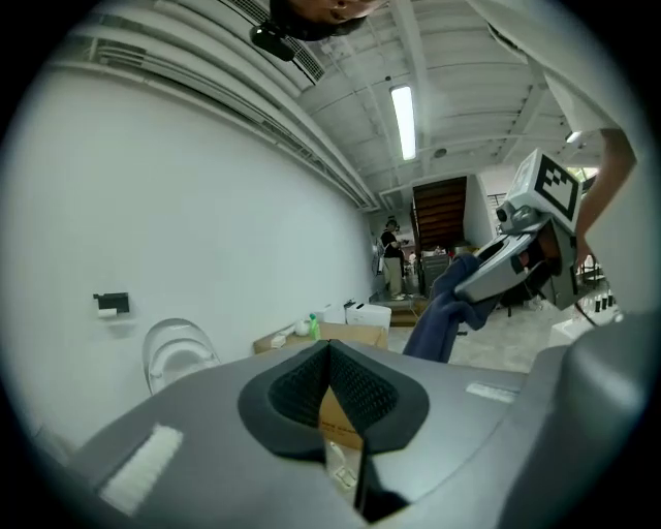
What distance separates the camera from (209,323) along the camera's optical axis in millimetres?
770

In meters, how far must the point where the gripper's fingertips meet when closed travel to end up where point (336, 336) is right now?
1.027

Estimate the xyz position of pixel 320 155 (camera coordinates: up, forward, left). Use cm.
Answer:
(127.3, 163.4, 10.7)

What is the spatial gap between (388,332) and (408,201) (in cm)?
323.5

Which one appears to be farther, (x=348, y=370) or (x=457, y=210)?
(x=457, y=210)

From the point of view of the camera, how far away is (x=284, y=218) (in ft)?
4.856

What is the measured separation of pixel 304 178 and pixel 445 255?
2.735 m

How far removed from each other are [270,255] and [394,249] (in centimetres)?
267.9

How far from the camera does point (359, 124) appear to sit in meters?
1.538

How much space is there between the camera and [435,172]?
2.365m

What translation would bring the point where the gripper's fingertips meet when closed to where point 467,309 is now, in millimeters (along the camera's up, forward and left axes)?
(8, 10, -126)

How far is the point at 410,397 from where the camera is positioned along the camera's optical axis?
41 millimetres

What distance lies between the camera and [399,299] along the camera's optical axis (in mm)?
3025

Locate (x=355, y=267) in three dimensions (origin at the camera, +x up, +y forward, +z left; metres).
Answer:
(-0.076, 2.916, -0.490)

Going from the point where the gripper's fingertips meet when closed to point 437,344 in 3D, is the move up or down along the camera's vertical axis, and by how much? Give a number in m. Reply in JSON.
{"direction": "down", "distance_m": 0.030}

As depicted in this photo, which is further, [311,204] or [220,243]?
[311,204]

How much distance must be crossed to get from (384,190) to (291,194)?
2167mm

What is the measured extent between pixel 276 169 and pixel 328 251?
120.1 centimetres

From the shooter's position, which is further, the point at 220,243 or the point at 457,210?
the point at 457,210

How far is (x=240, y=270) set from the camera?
1.017 metres

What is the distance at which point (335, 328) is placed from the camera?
1188mm

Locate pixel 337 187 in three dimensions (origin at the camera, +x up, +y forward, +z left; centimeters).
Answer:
(138.4, 269.4, -13.6)

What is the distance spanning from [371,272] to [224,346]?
3372 millimetres

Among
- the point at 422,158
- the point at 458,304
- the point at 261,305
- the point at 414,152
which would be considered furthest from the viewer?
the point at 422,158

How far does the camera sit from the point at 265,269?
1216 millimetres

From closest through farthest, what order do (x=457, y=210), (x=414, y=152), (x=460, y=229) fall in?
(x=414, y=152) → (x=457, y=210) → (x=460, y=229)

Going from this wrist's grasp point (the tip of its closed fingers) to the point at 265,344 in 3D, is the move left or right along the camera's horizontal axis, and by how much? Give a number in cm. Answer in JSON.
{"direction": "left", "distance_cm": 44.3}
